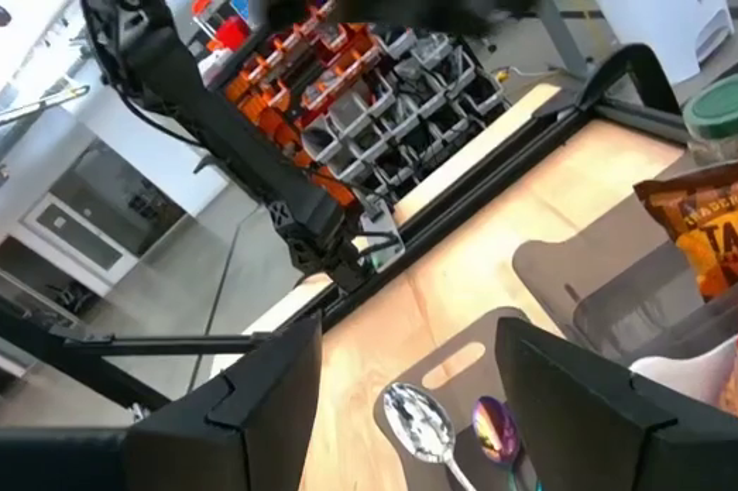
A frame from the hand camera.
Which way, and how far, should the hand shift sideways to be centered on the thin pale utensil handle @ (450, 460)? right 5.1cm
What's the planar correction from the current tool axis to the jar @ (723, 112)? right 20.6cm, then up 4.2cm
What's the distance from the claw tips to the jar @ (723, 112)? 28.5cm
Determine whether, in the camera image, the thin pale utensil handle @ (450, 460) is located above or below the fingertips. below
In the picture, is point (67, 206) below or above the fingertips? above
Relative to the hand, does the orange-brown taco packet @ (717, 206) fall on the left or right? right
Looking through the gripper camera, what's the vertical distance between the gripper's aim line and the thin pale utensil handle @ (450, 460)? down 19.2cm
